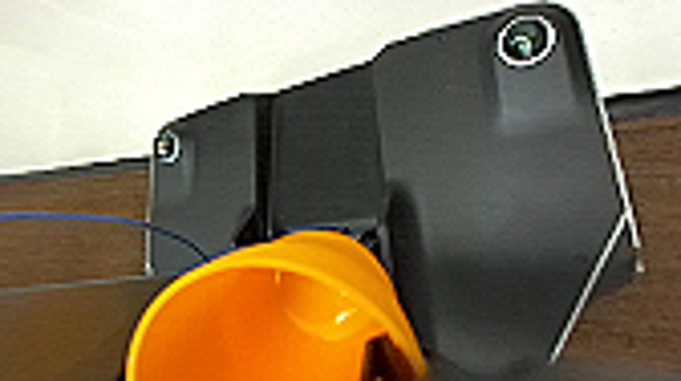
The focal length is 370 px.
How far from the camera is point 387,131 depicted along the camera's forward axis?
0.448 m

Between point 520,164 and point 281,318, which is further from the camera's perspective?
point 520,164

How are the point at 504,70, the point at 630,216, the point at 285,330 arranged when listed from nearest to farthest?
the point at 285,330 < the point at 630,216 < the point at 504,70

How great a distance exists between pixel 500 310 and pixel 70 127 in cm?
127.8

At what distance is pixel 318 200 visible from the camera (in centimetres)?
51.8

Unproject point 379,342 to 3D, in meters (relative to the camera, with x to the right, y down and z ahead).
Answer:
(0.011, 0.042, 0.100)

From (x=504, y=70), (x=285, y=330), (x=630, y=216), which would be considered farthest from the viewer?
(x=504, y=70)

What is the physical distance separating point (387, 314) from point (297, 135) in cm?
48.4

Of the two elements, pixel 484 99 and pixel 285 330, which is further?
pixel 484 99

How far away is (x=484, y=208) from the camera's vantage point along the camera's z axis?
0.392m

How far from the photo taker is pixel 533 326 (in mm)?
355

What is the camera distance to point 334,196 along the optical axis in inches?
19.93

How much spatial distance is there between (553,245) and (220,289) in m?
0.342

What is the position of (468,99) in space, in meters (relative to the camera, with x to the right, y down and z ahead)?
(0.147, -0.104, 0.418)

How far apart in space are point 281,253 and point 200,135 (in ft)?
1.783

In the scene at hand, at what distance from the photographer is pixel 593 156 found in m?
0.359

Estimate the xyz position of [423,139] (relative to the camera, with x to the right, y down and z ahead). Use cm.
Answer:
(9.8, -6.0, 42.9)

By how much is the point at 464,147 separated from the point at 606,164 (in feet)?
0.436

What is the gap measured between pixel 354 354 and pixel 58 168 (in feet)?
4.307

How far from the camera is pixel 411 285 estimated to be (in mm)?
400

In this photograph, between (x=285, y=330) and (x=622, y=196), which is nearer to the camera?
(x=285, y=330)

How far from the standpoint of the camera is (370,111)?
50.9 cm

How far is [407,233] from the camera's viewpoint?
413 millimetres
